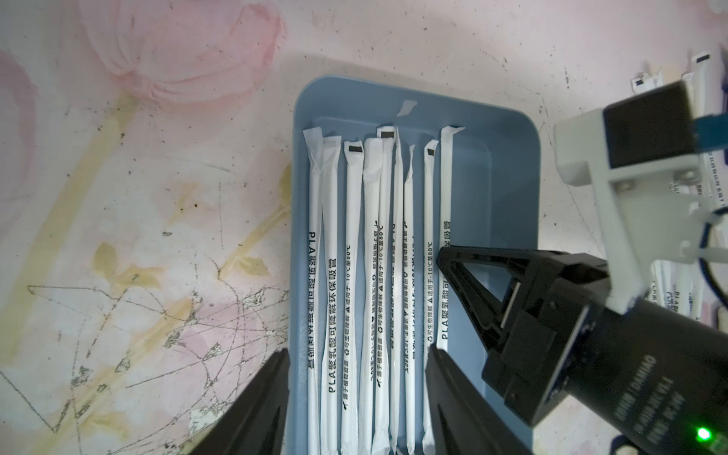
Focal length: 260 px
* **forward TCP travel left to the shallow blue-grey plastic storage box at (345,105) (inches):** 5.0
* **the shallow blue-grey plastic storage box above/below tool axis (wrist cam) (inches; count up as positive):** +3.0
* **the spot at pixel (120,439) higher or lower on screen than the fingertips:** lower
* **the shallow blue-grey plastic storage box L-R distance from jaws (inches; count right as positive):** -0.4
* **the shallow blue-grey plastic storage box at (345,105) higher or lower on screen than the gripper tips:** higher
